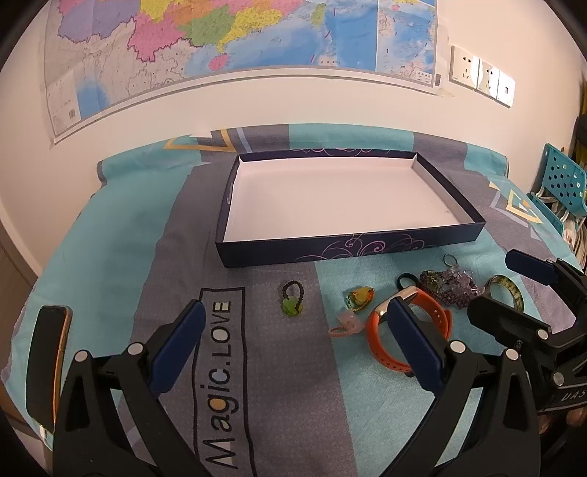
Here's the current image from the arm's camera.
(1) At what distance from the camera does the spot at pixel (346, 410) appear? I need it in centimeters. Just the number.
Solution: 11.2
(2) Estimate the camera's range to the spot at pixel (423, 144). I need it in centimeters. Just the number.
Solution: 39.2
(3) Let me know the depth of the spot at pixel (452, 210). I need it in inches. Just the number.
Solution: 10.2
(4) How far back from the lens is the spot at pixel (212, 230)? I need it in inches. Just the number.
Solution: 9.3
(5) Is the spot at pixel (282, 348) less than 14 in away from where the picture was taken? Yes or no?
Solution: Yes
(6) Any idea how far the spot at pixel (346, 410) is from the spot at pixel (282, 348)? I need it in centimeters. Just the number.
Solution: 6.5
